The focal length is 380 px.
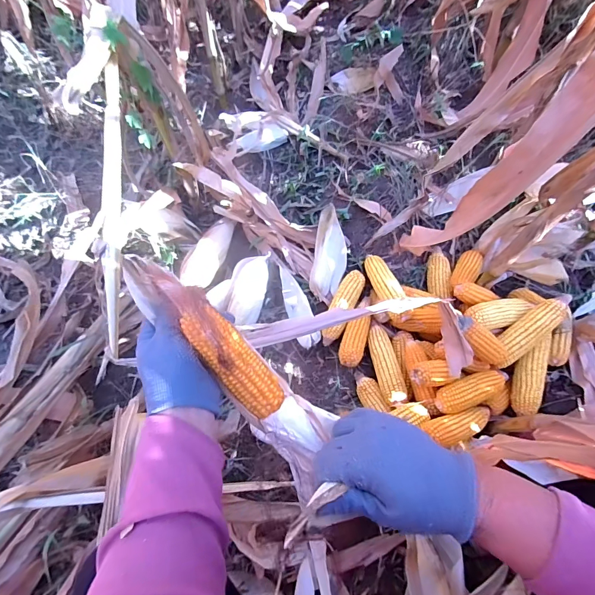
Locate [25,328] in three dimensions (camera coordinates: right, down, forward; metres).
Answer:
(-0.530, 0.060, 0.734)

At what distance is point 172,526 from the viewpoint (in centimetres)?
28.4

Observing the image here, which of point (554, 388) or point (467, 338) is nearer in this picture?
point (467, 338)

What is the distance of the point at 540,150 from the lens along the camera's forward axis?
42.1cm

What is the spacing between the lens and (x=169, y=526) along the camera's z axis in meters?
0.283

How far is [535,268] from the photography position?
75.4cm

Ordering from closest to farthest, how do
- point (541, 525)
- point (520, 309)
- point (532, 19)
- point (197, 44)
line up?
point (541, 525), point (520, 309), point (532, 19), point (197, 44)

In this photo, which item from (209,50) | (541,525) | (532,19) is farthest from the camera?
(209,50)

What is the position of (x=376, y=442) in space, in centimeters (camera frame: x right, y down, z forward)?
(6.3, 11.4, 29.7)

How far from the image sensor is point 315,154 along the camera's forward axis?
1.056m

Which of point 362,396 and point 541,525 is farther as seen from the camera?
point 362,396

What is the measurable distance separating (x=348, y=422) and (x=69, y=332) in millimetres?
725

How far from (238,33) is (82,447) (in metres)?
1.219

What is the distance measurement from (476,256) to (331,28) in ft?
3.143

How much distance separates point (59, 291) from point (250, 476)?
591mm

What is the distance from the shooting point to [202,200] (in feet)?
3.372

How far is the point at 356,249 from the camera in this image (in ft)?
2.905

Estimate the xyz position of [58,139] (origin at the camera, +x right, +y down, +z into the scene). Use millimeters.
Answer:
(-759, -502, 1194)

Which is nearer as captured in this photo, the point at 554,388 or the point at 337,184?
the point at 554,388

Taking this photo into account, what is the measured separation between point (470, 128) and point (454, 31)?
1.500ft

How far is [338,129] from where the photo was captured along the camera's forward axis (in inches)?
42.28

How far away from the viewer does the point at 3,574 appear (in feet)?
1.590

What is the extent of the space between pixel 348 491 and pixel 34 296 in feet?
2.435
